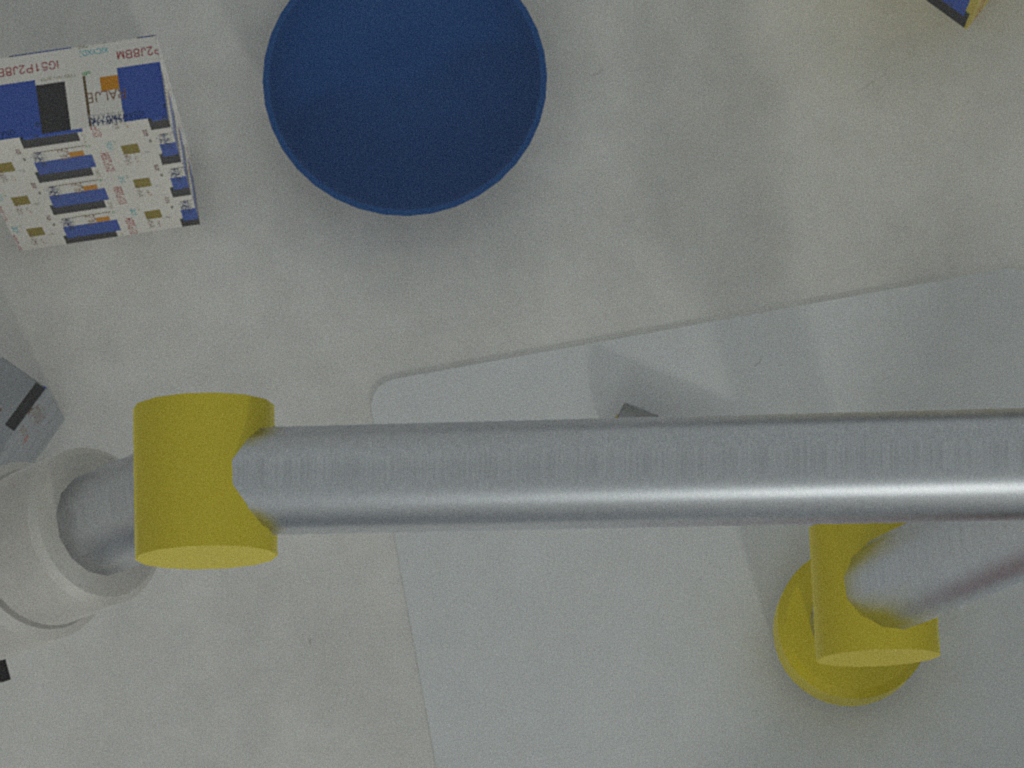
the bowl at pixel <404, 97> observed depth (meters)	1.8
distance from camera to point <33, 665> (meters)	1.7
point <438, 48> depth value (meters)	1.8
the box at pixel <92, 145> camera distance (meters)	1.6
farther item, point <575, 476> vs point <426, 628>	point <426, 628>
lens-to-point <208, 90> distance (meters)	1.8
